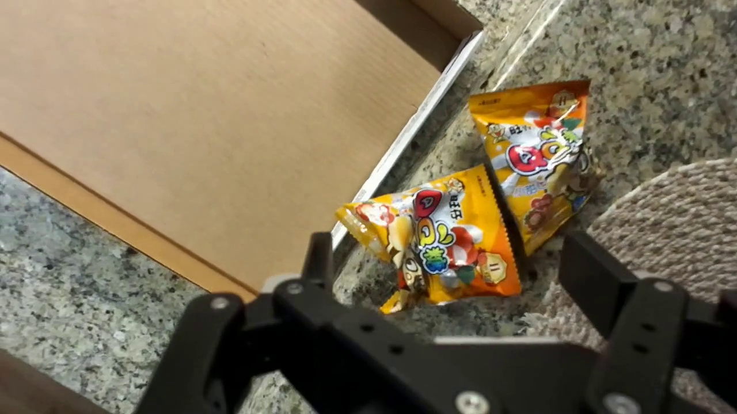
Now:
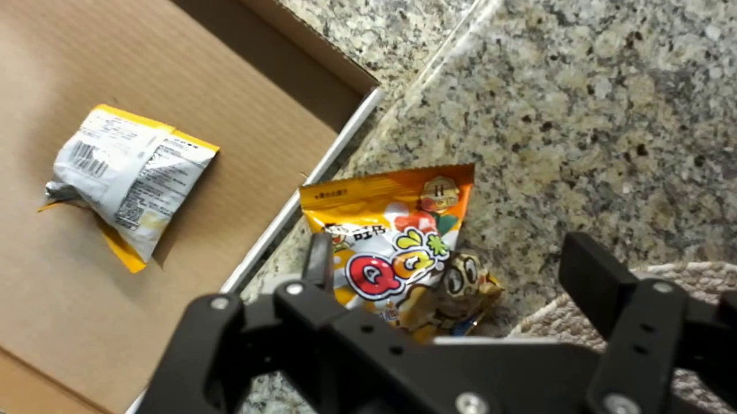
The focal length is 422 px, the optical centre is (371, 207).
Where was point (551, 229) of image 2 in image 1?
[636, 133]
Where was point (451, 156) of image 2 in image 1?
[566, 77]
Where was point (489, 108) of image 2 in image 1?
[593, 40]
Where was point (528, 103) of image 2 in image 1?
[622, 36]
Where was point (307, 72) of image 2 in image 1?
[416, 20]
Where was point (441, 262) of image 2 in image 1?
[576, 147]
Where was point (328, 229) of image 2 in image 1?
[491, 126]
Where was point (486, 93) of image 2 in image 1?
[591, 28]
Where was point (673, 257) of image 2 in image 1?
[723, 155]
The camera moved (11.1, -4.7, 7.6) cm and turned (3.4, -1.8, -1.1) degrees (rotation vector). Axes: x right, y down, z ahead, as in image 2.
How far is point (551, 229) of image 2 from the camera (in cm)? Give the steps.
Same point in image 1: (636, 133)
Lens distortion: small
Corrected for the turn = (636, 133) rotated by (-3.4, 1.8, 1.1) degrees = (654, 163)
Disparity in x = 654 - 551 = 103 px
Pixels from centre = 654 - 371 = 283 px
Depth = (focal length * move right - pixels from centre * move ahead) / disparity = (422 * 11.1 - 283 * 7.6) / 103 = (4684.2 - 2150.8) / 103 = 2533.4 / 103 = 24.6 cm
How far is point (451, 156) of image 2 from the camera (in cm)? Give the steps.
Same point in image 1: (566, 77)
Lens distortion: small
Corrected for the turn = (566, 77) rotated by (-3.4, 1.8, 1.1) degrees = (581, 106)
Disparity in x = 581 - 451 = 130 px
Pixels from centre = 581 - 371 = 210 px
Depth = (focal length * move right - pixels from centre * move ahead) / disparity = (422 * 11.1 - 210 * 7.6) / 130 = (4684.2 - 1596) / 130 = 3088.2 / 130 = 23.8 cm
